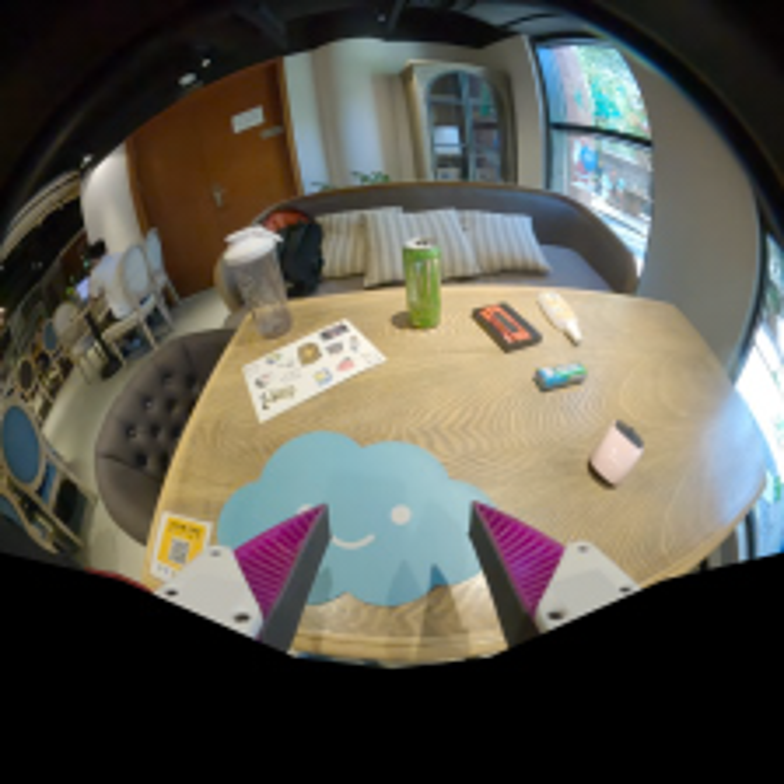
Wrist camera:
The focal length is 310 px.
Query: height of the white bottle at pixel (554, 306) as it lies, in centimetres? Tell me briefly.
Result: It's 2.2 cm tall.
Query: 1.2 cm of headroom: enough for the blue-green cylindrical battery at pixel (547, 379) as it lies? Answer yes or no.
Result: no
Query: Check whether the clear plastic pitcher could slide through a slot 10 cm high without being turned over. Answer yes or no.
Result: no
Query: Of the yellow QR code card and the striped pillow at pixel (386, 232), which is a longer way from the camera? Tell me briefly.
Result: The farther one is the striped pillow.
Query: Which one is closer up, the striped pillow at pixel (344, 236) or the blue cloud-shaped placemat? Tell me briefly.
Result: The blue cloud-shaped placemat is in front.
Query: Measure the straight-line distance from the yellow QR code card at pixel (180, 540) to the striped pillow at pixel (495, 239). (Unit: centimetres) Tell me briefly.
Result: It's about 139.3 cm.
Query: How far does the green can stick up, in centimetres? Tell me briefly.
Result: It's 14.7 cm tall.
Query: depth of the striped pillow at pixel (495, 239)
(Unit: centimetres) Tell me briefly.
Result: That's 114.0 cm.
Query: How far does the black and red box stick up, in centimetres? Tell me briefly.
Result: It stands 1.6 cm high.
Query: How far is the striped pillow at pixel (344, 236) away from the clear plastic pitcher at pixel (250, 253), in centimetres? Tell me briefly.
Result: roughly 99.6 cm
